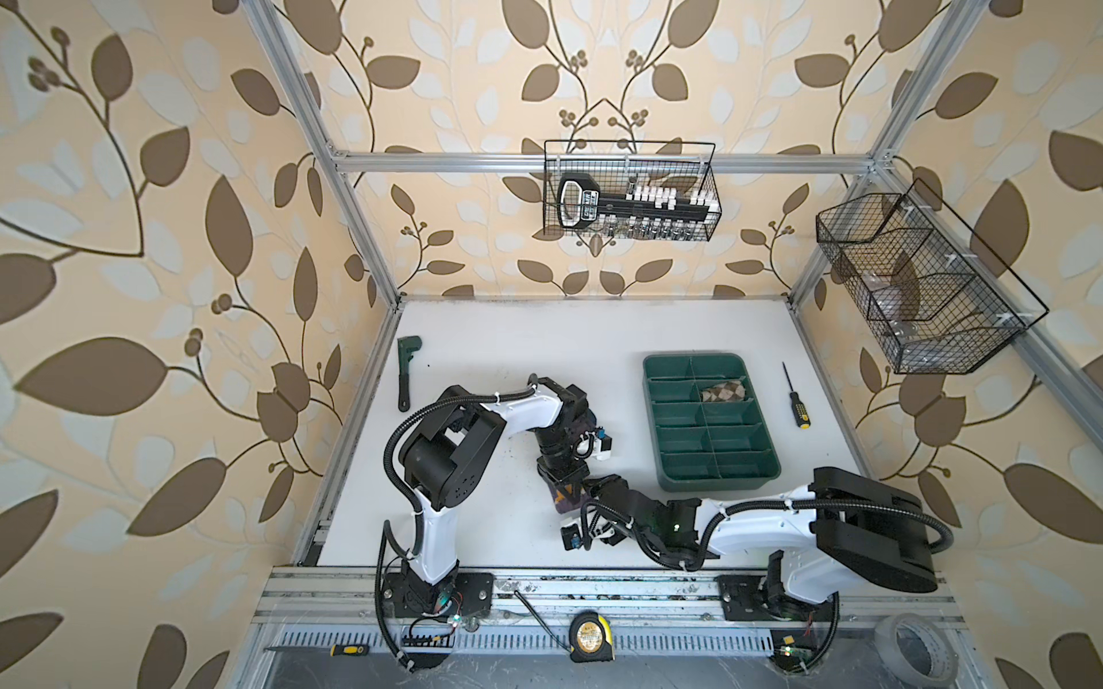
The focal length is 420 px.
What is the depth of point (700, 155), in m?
0.927
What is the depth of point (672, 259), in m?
1.159
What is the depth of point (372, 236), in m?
1.104
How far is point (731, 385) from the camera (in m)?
0.954
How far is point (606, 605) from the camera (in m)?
0.746
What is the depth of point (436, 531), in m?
0.570
